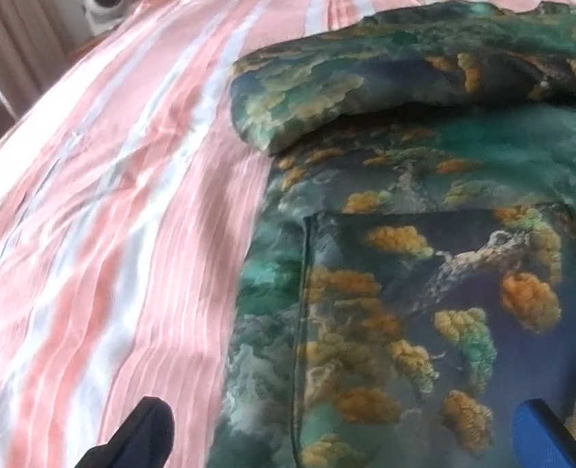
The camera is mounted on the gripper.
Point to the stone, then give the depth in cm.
The camera can't see the stone from here.

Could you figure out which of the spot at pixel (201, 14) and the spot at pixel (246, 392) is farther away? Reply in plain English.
I think the spot at pixel (201, 14).

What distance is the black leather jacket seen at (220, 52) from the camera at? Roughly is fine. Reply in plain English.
I can't see the black leather jacket here.

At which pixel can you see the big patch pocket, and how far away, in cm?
(453, 357), 16 cm

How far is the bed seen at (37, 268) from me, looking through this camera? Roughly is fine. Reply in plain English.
31 cm.

